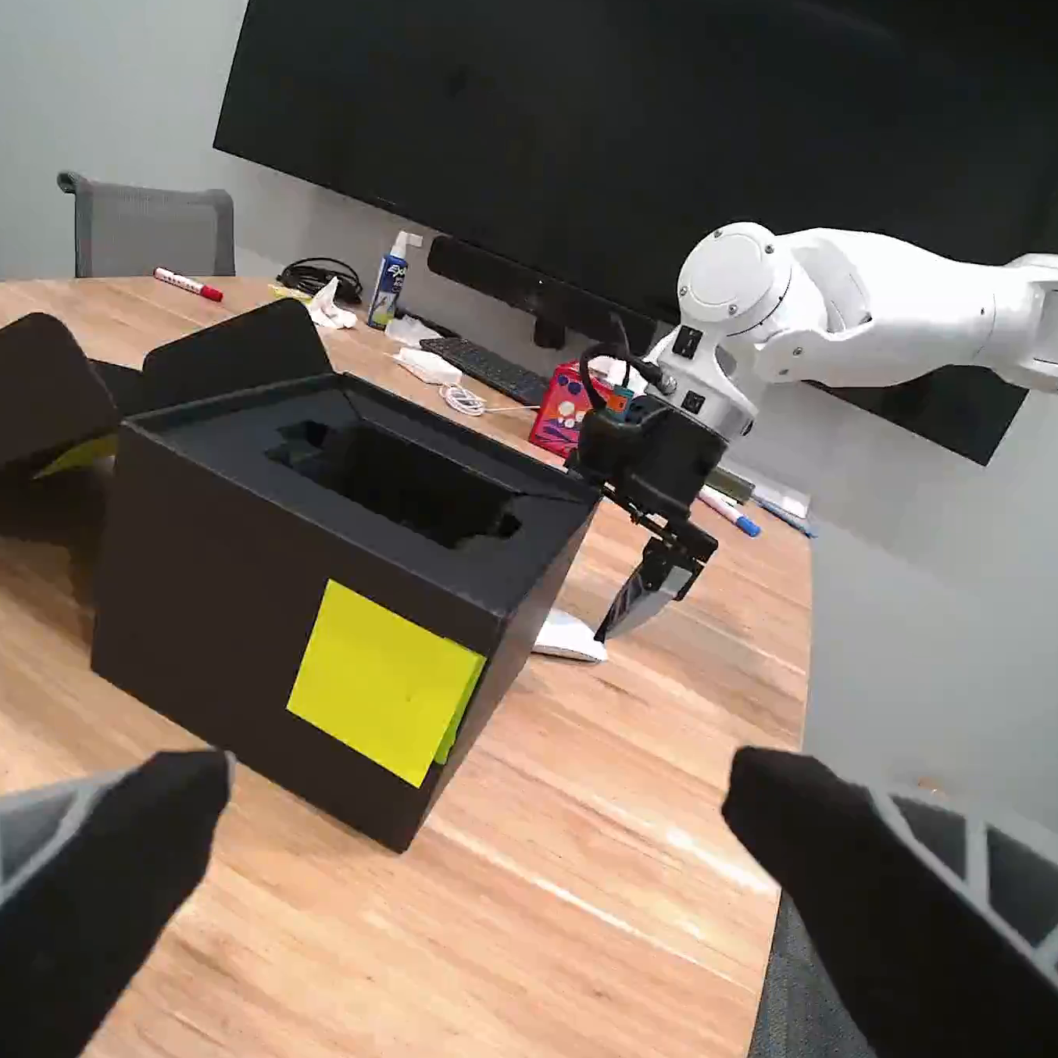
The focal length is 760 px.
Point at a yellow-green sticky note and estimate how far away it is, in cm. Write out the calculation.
Location: (387, 698)
Endpoints: (304, 648), (457, 725)
Size in pixels = sqrt((457 - 304)^2 + (725 - 648)^2) = 171 px
Actual size ≈ 8.1 cm
Distance = focal length * actual size / size in pixels = 760 * 8.1 / 171 = 36.0 cm
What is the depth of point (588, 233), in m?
1.369
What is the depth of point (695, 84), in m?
1.225
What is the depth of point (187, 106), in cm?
165.5
